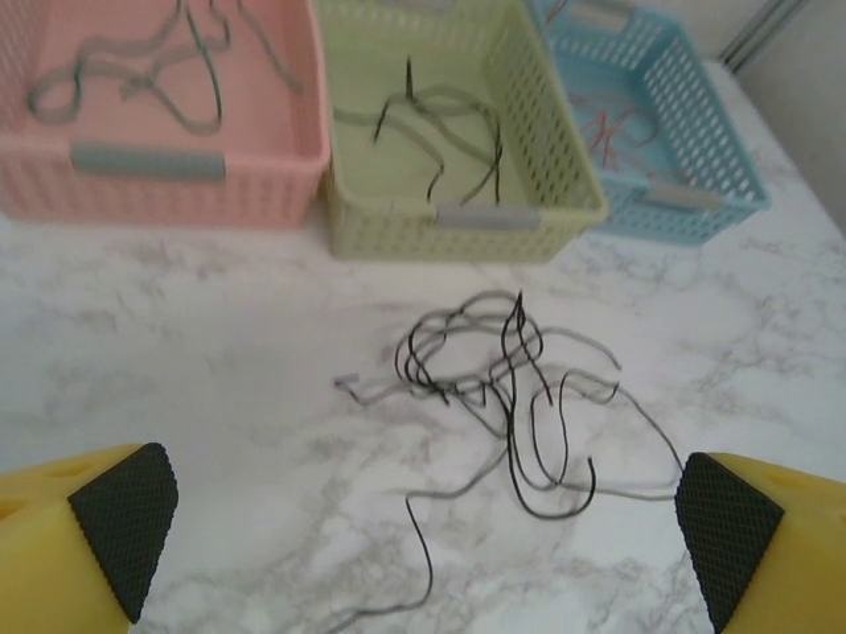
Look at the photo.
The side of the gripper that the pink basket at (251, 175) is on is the left.
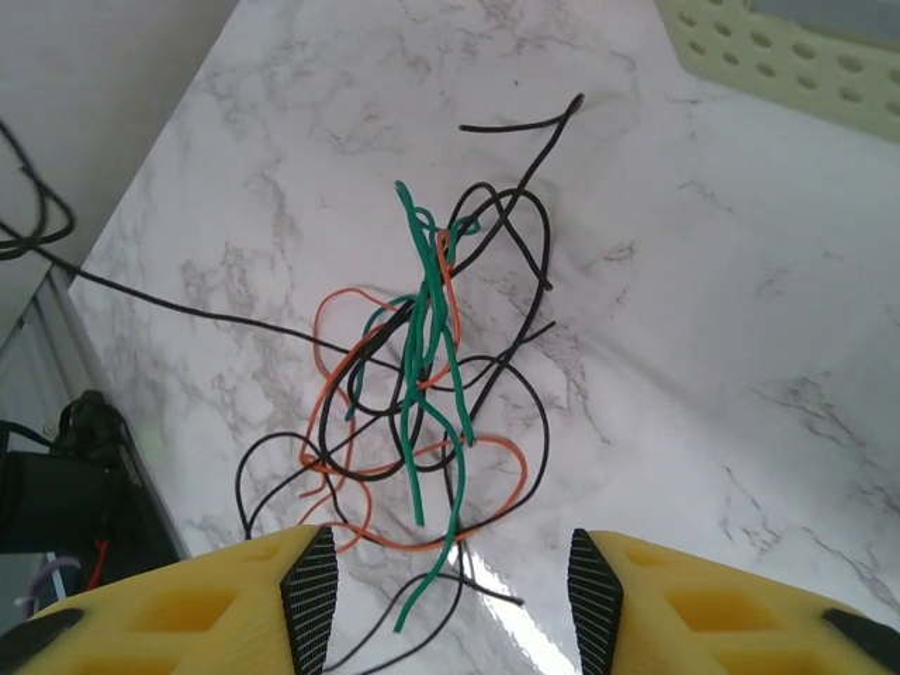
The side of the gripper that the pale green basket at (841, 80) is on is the right.
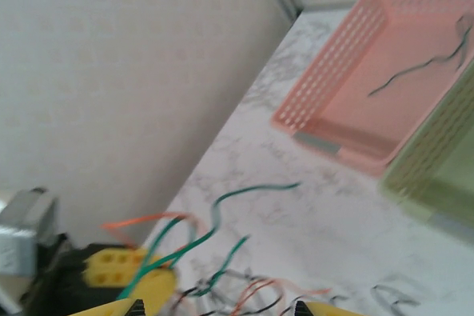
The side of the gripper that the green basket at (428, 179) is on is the right.
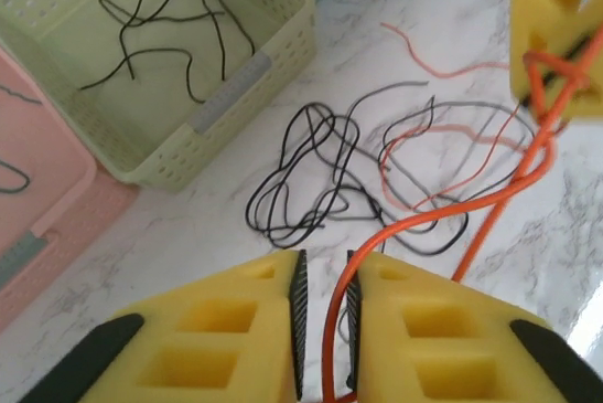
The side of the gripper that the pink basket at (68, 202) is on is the left.
